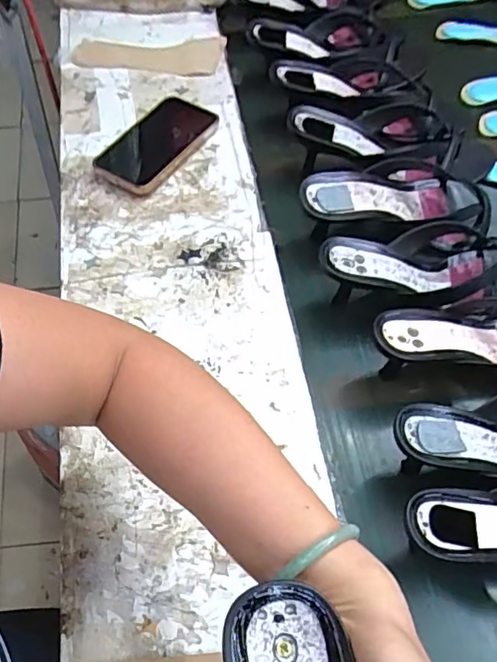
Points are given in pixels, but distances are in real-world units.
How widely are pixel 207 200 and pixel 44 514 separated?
0.84 meters

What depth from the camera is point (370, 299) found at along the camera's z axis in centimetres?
62.3

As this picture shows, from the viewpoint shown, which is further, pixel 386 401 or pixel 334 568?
pixel 386 401

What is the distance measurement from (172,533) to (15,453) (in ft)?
3.08

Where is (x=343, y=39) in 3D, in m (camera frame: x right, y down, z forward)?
(0.127, -0.398, 0.944)

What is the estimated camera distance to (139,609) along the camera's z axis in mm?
367

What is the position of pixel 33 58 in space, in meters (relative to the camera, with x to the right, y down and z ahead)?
(-0.375, -0.438, 1.025)

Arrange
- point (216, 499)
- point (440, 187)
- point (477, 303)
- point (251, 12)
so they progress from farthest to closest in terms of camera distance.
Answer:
point (251, 12)
point (440, 187)
point (477, 303)
point (216, 499)

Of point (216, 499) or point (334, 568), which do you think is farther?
point (216, 499)

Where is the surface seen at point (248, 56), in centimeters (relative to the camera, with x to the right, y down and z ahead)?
(-1.1, -37.6, 92.2)

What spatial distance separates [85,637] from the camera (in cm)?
35.1

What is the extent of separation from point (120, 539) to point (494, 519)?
0.30 m

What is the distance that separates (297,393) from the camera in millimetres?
502

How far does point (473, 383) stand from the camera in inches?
22.55

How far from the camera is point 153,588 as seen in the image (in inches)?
14.96

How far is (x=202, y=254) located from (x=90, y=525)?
31.9cm

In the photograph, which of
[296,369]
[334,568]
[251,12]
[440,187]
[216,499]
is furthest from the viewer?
[251,12]

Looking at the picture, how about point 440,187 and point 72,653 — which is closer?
point 72,653

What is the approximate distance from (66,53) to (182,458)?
0.76 metres

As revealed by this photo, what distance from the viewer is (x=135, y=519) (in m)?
0.41

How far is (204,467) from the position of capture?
28.3 cm

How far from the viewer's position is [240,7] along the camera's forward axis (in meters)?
0.94

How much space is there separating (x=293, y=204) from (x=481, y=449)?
1.215ft
